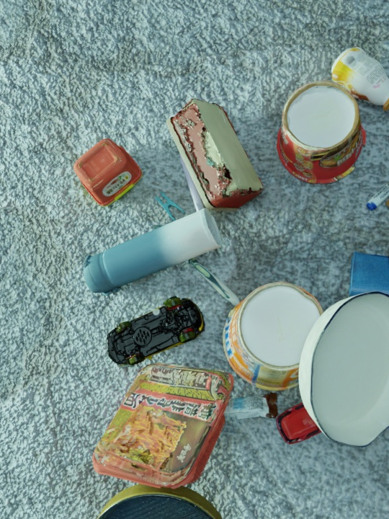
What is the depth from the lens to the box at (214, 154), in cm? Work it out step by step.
Edge pixels: (187, 102), (240, 207)
Actual span across the line of sight ~ 17.9 cm
Span in pixels = sqrt((240 - 187)**2 + (207 - 102)**2) = 118 px
Focal length ~ 660 px
Depth = focal length * actual span / span in pixels = 660 * 17.9 / 118 = 100.1 cm
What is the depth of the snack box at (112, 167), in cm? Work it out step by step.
Edge pixels: (89, 149), (125, 193)
Actual span across the line of sight ~ 9.1 cm
Span in pixels = sqrt((125 - 89)**2 + (193 - 149)**2) = 57 px
Depth = focal length * actual span / span in pixels = 660 * 9.1 / 57 = 105.4 cm
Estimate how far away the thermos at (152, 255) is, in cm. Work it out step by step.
Edge pixels: (84, 280), (216, 225)
Actual span across the line of sight ~ 22.0 cm
Span in pixels = sqrt((216 - 84)**2 + (280 - 225)**2) = 143 px
Depth = focal length * actual span / span in pixels = 660 * 22.0 / 143 = 101.5 cm
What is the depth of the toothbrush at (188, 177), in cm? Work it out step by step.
Edge pixels: (167, 121), (199, 209)
Actual span across the line of sight ~ 15.3 cm
Span in pixels = sqrt((199 - 167)**2 + (209 - 121)**2) = 94 px
Depth = focal length * actual span / span in pixels = 660 * 15.3 / 94 = 107.4 cm
